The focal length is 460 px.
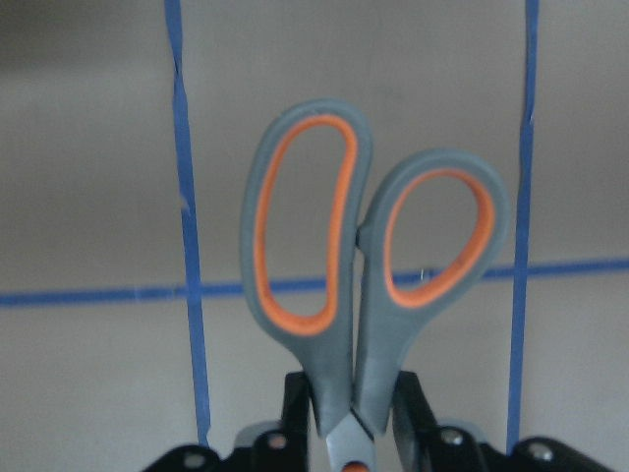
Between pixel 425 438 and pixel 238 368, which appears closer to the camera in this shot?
pixel 425 438

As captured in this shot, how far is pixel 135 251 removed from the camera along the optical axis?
335 mm

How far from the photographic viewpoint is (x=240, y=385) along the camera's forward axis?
35.4 centimetres

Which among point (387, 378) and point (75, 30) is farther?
point (75, 30)

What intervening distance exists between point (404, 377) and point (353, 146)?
0.19 m

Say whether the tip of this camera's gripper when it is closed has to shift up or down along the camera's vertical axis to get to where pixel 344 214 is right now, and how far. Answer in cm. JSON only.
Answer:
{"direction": "up", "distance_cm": 6.4}

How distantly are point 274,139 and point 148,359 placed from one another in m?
0.19

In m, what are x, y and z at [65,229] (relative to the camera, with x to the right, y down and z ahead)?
(-0.181, -0.005, 0.329)

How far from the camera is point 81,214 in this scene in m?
0.33

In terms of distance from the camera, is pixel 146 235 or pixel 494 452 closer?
pixel 494 452

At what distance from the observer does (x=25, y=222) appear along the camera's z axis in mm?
326

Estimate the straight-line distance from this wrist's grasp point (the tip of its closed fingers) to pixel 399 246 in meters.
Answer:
0.20

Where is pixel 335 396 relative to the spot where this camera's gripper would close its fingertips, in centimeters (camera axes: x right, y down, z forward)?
(-0.6, -0.6, -1.3)

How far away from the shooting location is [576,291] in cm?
36.2

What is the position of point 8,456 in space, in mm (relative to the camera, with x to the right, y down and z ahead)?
(-238, 171, 349)

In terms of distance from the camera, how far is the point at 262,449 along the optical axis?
11.0cm

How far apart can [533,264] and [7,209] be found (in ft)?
1.29

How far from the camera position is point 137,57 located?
316 mm

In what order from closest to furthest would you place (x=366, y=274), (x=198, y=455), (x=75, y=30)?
1. (x=198, y=455)
2. (x=366, y=274)
3. (x=75, y=30)

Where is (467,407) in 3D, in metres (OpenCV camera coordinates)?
(0.122, 0.139, 0.370)

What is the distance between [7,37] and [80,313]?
198 mm

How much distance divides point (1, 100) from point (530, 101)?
1.238 feet

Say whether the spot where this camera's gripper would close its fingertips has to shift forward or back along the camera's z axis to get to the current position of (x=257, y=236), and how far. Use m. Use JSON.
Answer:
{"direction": "forward", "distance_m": 0.138}

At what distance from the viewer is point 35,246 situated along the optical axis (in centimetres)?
32.9

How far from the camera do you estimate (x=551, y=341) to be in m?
0.37

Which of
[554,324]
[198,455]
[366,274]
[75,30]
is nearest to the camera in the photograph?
[198,455]

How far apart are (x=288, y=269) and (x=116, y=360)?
5.78 inches
